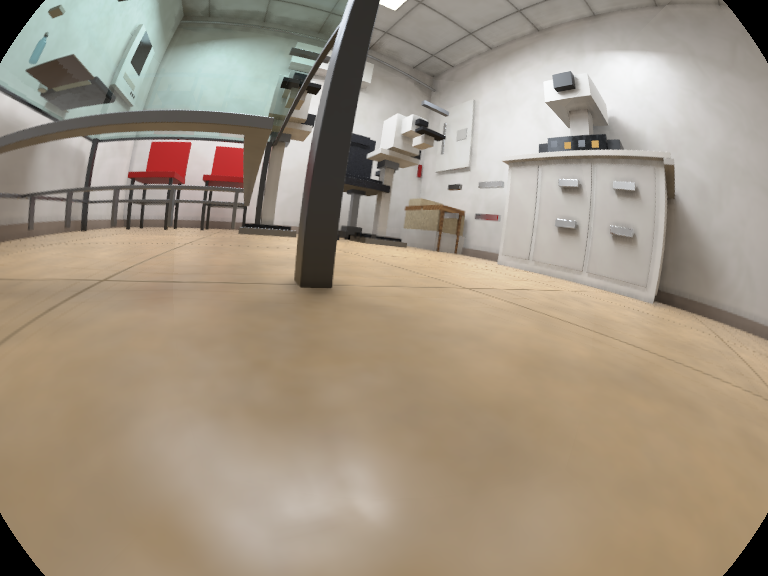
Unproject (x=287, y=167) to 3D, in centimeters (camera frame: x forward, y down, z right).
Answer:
(285.7, -144.6, -115.8)

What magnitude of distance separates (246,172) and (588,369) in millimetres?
761

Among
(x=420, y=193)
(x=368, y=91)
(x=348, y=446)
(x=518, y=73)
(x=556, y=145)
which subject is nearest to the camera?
(x=348, y=446)

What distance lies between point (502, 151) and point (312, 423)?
3.201 metres

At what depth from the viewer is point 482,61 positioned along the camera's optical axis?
2.554m

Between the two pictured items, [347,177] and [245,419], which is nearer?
[245,419]

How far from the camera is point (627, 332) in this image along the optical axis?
0.976 feet

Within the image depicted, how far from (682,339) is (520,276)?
81.5 centimetres

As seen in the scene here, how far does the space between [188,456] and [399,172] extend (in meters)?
3.947

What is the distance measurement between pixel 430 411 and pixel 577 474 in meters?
0.074

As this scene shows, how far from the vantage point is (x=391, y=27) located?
7.540 feet

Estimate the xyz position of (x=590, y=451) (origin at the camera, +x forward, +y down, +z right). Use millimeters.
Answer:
(79, 74, 93)

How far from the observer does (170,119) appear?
0.225 meters

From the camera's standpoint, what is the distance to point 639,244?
3.350 ft

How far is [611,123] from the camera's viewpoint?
141.2cm

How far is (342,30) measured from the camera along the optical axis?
0.870 ft

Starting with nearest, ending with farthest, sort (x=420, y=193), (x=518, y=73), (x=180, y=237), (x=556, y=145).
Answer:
(x=180, y=237)
(x=556, y=145)
(x=518, y=73)
(x=420, y=193)

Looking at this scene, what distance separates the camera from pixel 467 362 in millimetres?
173

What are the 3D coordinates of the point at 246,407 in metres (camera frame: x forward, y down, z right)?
(0.096, 0.051, -0.058)

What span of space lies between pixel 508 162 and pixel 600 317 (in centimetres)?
188.0

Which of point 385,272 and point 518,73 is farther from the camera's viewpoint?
point 518,73

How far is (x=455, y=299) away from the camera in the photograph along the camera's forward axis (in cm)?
38.5
